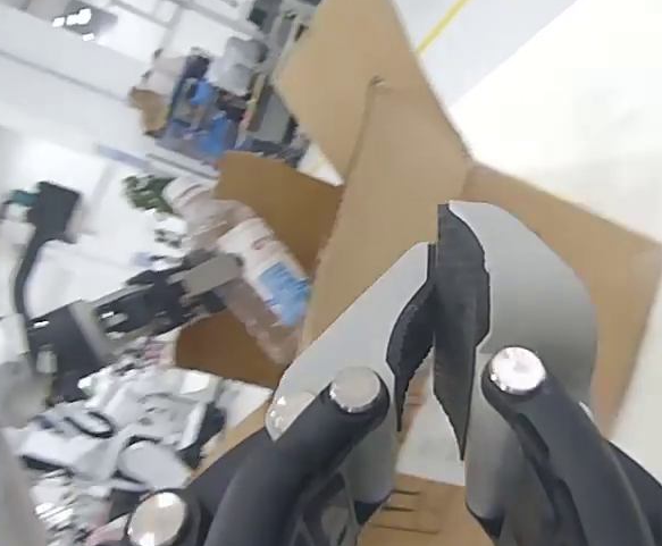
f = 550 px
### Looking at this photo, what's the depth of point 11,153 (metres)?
7.438

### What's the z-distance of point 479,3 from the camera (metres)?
2.515

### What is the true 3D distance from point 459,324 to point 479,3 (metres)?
2.830

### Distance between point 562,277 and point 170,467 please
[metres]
2.496

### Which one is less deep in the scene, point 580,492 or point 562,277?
point 580,492

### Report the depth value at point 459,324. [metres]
0.107

